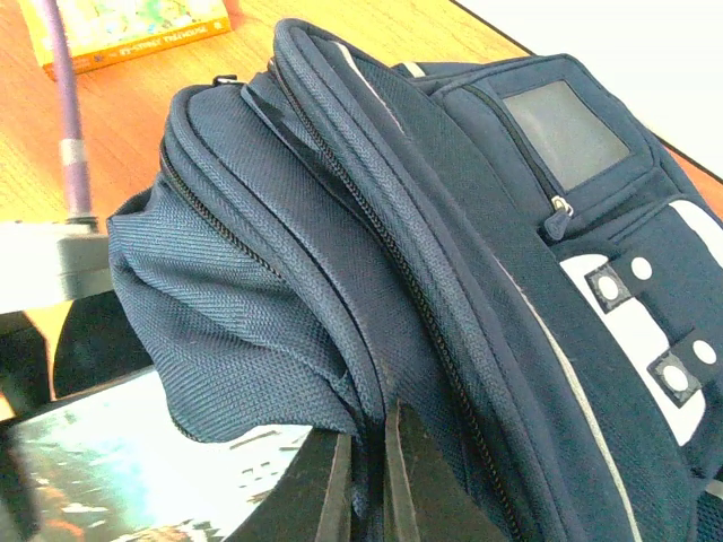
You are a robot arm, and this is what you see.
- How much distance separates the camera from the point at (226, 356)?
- about 4.1 inches
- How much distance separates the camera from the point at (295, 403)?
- about 3.6 inches
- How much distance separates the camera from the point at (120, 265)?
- about 4.6 inches
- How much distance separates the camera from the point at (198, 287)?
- about 4.3 inches
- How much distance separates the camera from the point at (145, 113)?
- about 17.6 inches
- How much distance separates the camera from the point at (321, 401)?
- about 3.6 inches
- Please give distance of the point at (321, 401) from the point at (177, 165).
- about 2.7 inches
